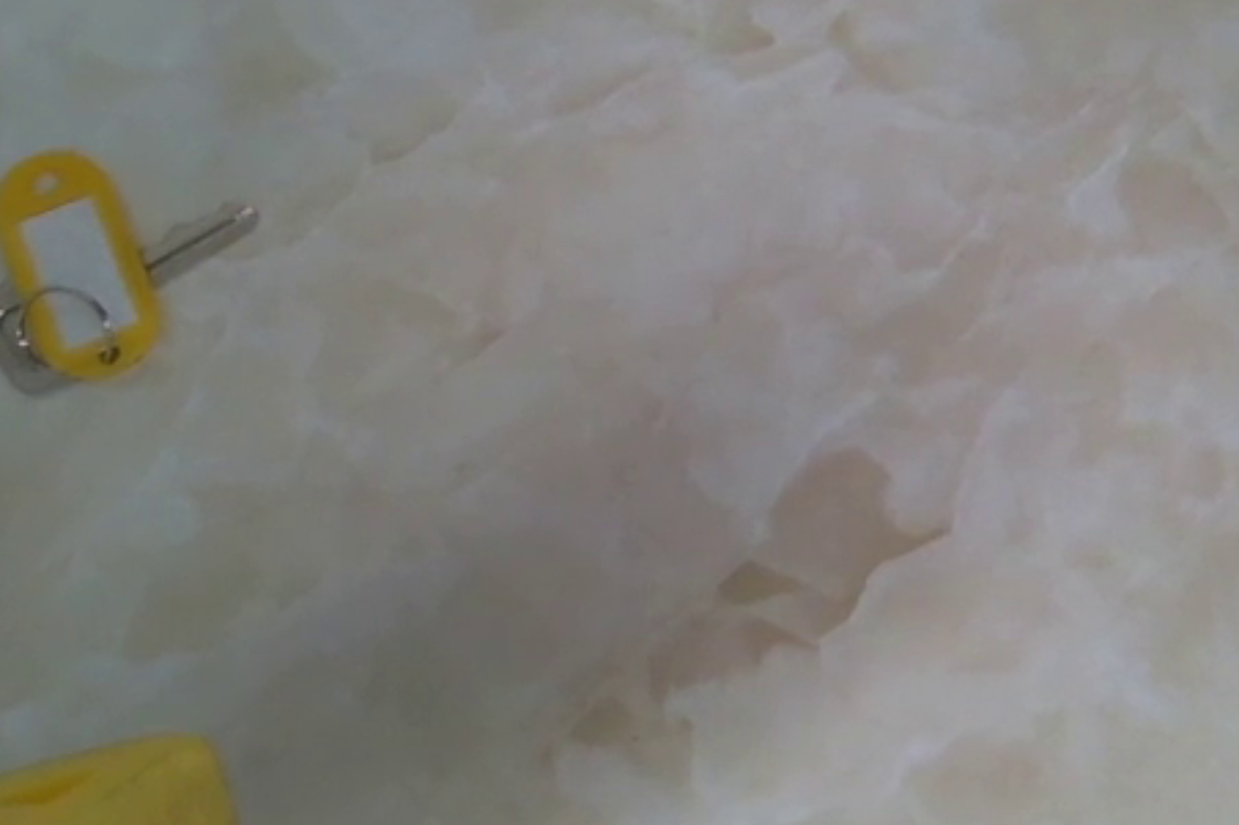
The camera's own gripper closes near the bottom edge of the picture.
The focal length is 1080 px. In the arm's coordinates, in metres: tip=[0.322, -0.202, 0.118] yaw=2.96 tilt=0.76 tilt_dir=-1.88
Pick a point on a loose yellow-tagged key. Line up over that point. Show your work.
Loose yellow-tagged key: at (80, 264)
Where the gripper would land: (696, 770)
Offset right in the image ≈ -0.119 m
Offset up in the image ≈ 0.090 m
Image right, in the arm's axes = (cos(yaw), sin(yaw)) = (cos(2.96), sin(2.96)) = (-0.984, 0.181)
Image up, in the arm's axes = (-sin(yaw), cos(yaw)) = (-0.181, -0.984)
Move = offset right × image right + offset up × image up = -0.119 × (-0.984, 0.181) + 0.090 × (-0.181, -0.984) = (0.101, -0.110) m
New position = tip + move = (0.322, -0.202) + (0.101, -0.110) = (0.423, -0.312) m
Length of the move = √(0.101² + (-0.110)²) = 0.149 m
Lined up before the move (within 0.02 m)? 0.149 ≥ 0.02, so no
